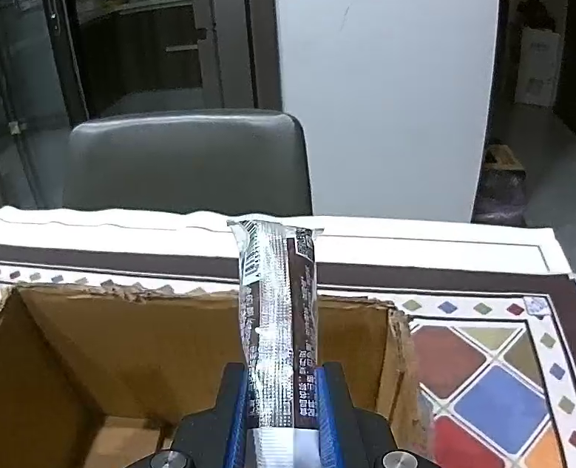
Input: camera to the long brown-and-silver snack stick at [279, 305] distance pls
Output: 4.9 in
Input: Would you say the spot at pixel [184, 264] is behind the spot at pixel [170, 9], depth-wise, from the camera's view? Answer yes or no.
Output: no
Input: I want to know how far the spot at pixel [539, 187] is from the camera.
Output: 79.2 in
